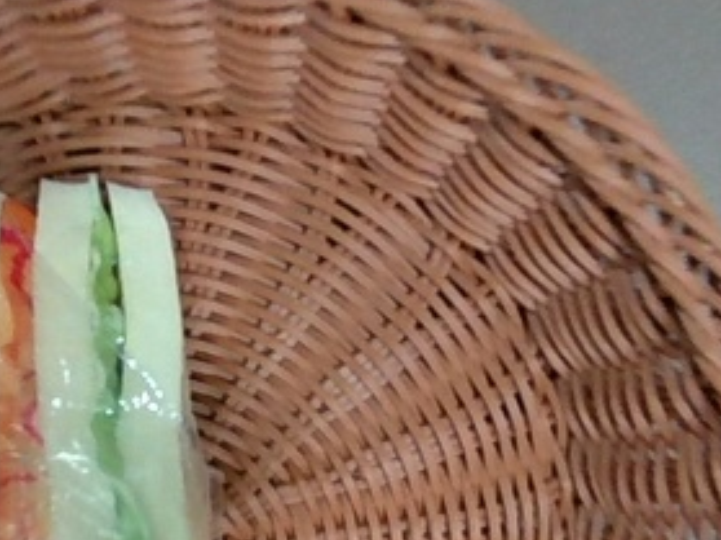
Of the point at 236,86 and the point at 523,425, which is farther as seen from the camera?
the point at 523,425

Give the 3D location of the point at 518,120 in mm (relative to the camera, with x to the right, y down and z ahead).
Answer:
(32, -30, 212)

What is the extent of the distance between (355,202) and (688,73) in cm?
9.2

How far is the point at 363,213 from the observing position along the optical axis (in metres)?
0.243

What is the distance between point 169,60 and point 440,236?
0.076m

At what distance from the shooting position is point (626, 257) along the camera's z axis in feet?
0.712

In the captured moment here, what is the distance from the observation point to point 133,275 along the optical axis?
20.4 cm

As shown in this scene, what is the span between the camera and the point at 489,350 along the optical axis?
9.81 inches

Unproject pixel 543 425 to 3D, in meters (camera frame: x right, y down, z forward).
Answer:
(0.045, 0.039, 0.250)

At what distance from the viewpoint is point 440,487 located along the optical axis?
9.77 inches

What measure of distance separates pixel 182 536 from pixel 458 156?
0.103 meters

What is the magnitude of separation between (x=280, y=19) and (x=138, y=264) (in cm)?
5.8

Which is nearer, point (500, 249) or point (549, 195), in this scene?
point (549, 195)

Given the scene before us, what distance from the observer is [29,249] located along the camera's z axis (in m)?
0.196

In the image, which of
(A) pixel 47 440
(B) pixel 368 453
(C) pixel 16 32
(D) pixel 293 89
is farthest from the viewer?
(B) pixel 368 453

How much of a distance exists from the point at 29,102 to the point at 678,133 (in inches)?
6.30

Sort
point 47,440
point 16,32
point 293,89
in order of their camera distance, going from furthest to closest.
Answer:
1. point 293,89
2. point 16,32
3. point 47,440

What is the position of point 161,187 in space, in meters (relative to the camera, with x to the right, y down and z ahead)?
(-0.048, -0.020, 0.239)

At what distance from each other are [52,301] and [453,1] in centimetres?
9.8

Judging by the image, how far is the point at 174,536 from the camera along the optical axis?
0.179 m

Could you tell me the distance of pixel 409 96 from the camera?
220 mm

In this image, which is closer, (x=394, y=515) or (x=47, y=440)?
(x=47, y=440)

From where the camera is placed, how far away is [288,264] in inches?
9.67
